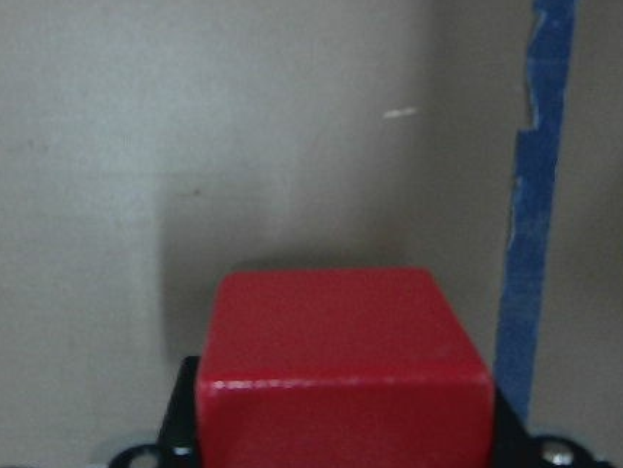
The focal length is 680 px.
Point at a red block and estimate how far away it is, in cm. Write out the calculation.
Pixel: (344, 382)
Endpoints: (198, 381), (491, 381)
Size in pixels = 491 − 198 = 293 px
Physical size ≈ 5.1 cm
Distance = focal length × physical size / size in pixels = 680 × 5.1 / 293 = 11.8 cm
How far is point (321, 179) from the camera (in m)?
0.170
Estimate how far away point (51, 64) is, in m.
0.165
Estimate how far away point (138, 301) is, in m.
0.179
